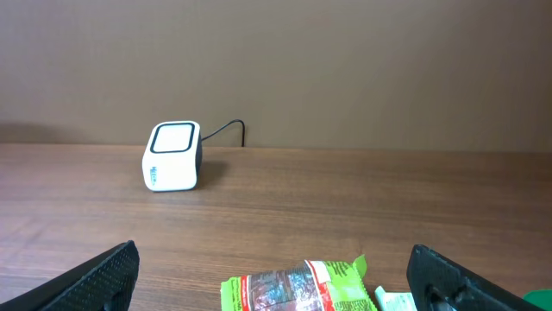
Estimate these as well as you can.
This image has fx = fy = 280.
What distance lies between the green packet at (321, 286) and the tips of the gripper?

approx. 6.7 in

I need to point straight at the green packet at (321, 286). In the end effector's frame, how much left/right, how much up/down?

right: 1.6 in, down: 5.2 in

